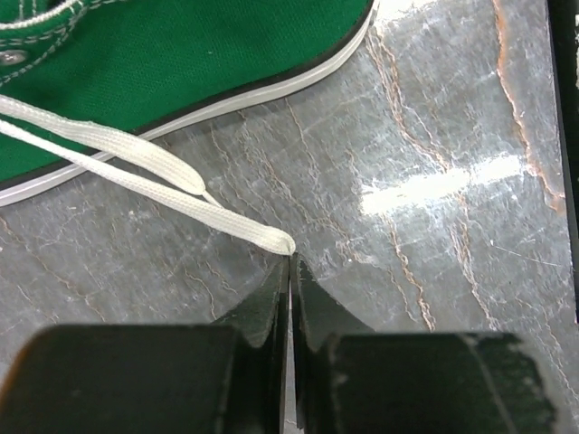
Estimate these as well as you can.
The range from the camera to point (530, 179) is 14.4 cm.
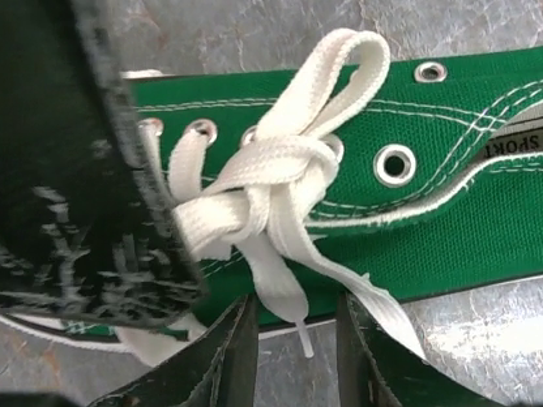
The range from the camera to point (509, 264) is 13.5 cm.
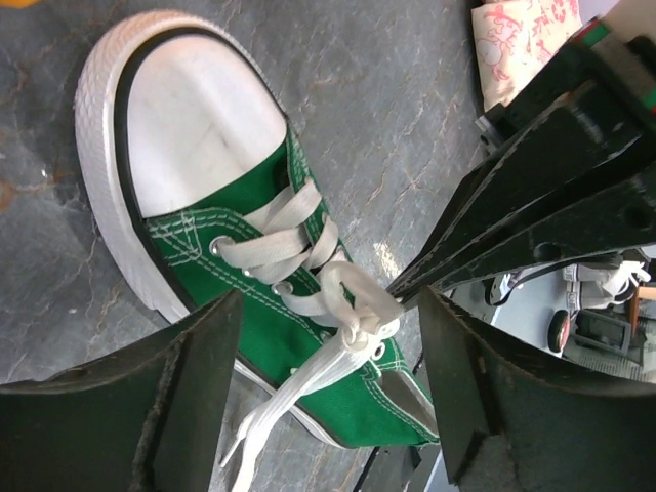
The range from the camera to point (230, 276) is 15.7 cm.
